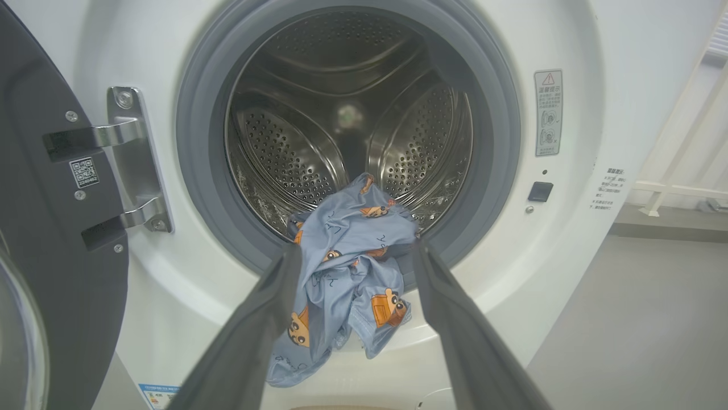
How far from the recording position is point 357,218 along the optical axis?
362mm

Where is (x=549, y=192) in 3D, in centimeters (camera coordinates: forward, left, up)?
(30.2, -20.1, 3.1)

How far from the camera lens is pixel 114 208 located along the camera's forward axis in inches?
8.80

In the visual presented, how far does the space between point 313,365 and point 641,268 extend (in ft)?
4.59

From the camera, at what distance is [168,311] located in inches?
12.48

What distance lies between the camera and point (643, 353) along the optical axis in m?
0.70

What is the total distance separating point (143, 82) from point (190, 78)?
4.2cm

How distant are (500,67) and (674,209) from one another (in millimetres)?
1971

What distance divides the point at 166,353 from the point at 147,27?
1.214ft

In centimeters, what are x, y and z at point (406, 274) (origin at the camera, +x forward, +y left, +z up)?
(34.4, -4.9, -6.7)

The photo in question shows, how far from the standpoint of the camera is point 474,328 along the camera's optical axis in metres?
0.07

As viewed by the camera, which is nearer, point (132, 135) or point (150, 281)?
point (132, 135)

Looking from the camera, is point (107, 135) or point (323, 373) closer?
point (107, 135)

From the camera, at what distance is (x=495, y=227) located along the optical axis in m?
0.32

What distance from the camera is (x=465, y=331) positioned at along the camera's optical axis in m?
0.07

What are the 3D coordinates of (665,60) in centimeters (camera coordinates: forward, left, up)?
(22.7, -26.3, 14.2)

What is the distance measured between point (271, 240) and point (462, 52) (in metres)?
0.30

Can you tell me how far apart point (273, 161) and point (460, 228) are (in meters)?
0.47

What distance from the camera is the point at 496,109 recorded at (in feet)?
0.84

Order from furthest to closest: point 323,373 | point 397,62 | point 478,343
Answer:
point 397,62 > point 323,373 > point 478,343

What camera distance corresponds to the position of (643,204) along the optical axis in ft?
4.72

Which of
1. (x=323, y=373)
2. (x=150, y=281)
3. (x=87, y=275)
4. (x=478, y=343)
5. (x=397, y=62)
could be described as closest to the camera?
(x=478, y=343)
